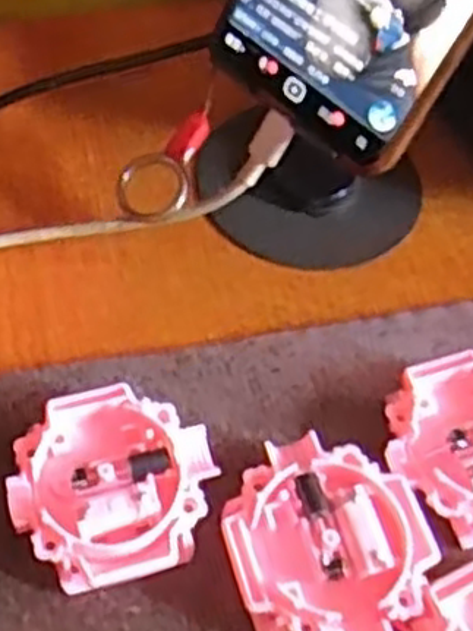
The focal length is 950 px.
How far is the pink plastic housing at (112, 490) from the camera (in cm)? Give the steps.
Endpoints: (7, 476), (217, 476)
True size ≈ 5.8 cm
Size in the image = 217 - 7 = 210 px
Distance = focal length · true size / size in the image = 950 · 5.8 / 210 = 26.2 cm
